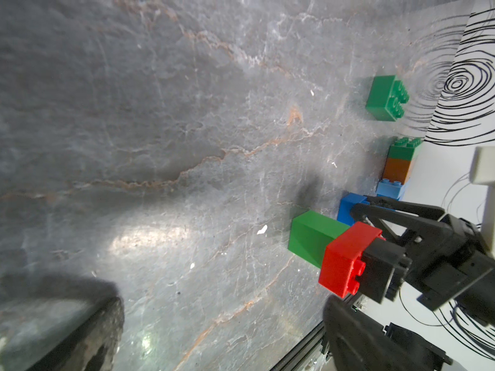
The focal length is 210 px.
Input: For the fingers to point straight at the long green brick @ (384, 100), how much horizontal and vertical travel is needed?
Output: Right: 17.1 cm, up: 6.7 cm
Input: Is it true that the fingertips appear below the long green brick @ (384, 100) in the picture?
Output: Yes
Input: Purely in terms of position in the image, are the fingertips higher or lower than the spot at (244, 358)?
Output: Higher
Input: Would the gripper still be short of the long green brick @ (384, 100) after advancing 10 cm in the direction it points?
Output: Yes
